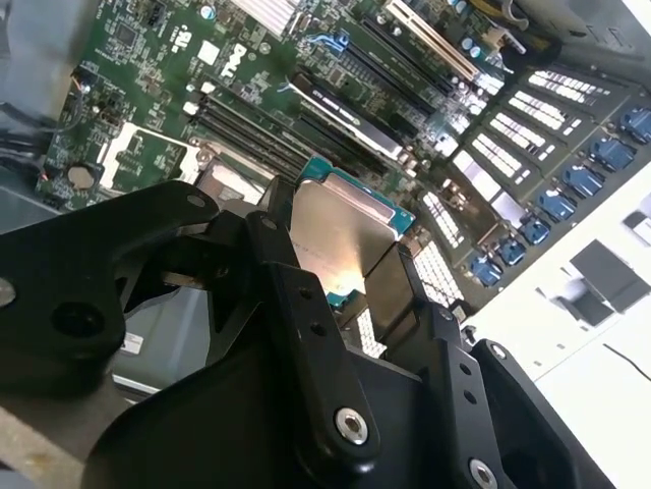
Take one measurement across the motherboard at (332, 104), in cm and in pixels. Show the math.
Actual size ≈ 33.6 cm
Endpoints: (65, 104), (485, 104)
Size in pixels = 485 − 65 = 420 px
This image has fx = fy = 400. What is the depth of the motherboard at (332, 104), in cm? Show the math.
Depth = focal length × actual size / size in pixels = 400 × 33.6 / 420 = 32.0 cm
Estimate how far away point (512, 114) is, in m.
0.309
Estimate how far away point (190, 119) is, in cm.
31.2
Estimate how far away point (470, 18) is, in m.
0.293
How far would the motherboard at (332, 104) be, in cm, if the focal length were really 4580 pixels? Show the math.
Depth = focal length × actual size / size in pixels = 4580 × 33.6 / 420 = 366.4 cm
